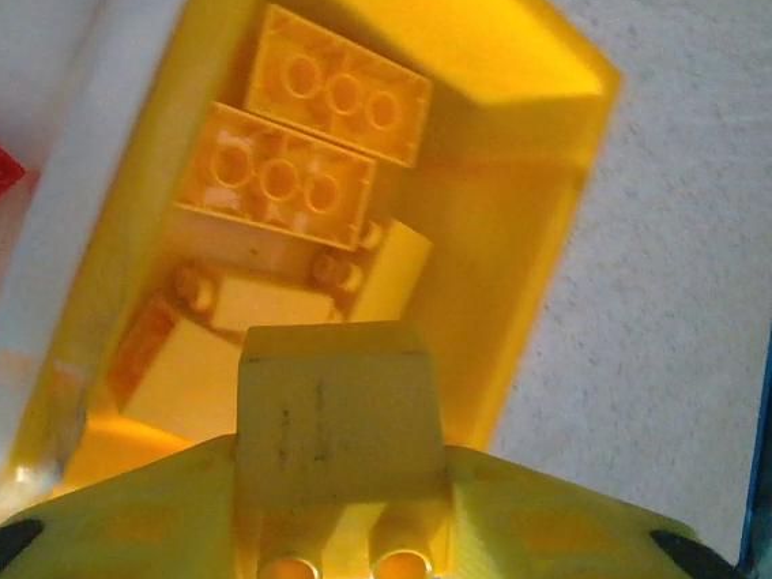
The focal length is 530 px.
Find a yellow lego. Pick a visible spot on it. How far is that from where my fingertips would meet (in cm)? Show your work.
Where the fingertips would meet: pixel (343, 470), depth ≈ 9.3 cm
Yellow lego: pixel (323, 85), depth ≈ 16.5 cm
Ahead = object depth − fingertip depth = 16.5 − 9.3 = 7.2 cm
Right of the fingertips ≈ -0.5 cm
Down from the fingertips ≈ -9.4 cm
Straight-line distance = √(ahead² + right² + down²) = √(7.2² + (-0.5)² + (-9.4)²) = 11.9 cm
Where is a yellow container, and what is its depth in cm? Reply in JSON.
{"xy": [522, 96], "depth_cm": 16.1}
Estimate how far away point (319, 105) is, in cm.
16.7
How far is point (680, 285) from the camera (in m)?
0.342
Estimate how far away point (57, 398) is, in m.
0.093
